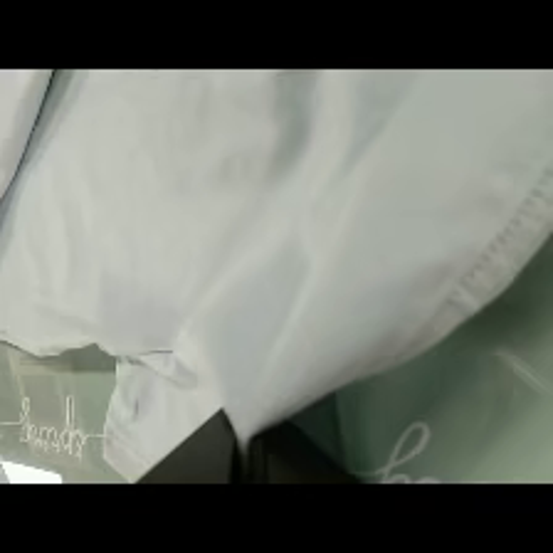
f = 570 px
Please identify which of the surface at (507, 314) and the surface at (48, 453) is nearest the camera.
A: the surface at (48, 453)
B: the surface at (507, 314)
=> B
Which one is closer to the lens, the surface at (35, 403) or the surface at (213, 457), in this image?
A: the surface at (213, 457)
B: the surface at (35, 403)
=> A
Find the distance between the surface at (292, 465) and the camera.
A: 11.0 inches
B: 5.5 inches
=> B
